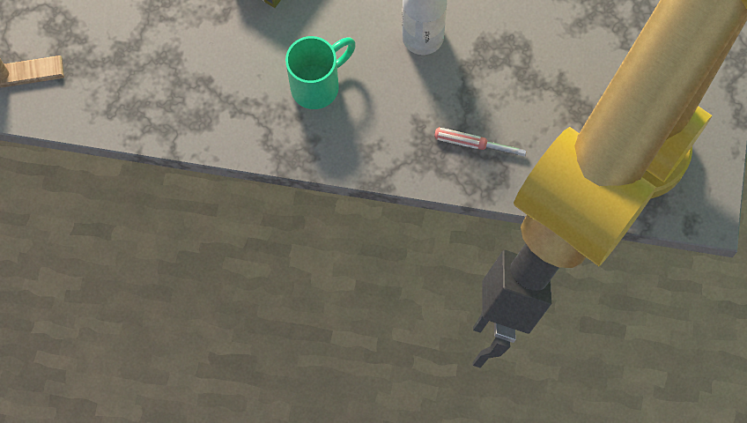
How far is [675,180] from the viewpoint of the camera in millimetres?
1787

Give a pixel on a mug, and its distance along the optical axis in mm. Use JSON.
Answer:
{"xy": [314, 66], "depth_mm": 1873}

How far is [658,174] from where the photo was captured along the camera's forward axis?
1.714 metres

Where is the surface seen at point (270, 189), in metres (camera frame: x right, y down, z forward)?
(-0.198, -0.043, 2.689)

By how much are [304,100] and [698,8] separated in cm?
65.7

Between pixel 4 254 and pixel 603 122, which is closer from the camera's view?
pixel 603 122

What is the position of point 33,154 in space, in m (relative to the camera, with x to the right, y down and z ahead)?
(-0.662, -0.111, 2.716)

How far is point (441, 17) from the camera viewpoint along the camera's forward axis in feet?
5.884

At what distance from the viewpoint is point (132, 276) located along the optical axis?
263.9cm

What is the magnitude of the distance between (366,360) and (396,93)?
0.841 m

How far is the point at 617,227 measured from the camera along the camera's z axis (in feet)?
4.563

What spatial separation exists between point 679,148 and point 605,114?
327 millimetres

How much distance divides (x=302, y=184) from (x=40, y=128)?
0.358 m

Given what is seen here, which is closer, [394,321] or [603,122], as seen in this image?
[603,122]

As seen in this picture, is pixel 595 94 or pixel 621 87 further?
pixel 595 94

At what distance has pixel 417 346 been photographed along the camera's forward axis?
259.1 centimetres

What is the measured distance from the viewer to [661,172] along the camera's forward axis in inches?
67.17

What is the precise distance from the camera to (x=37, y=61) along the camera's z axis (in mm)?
1872
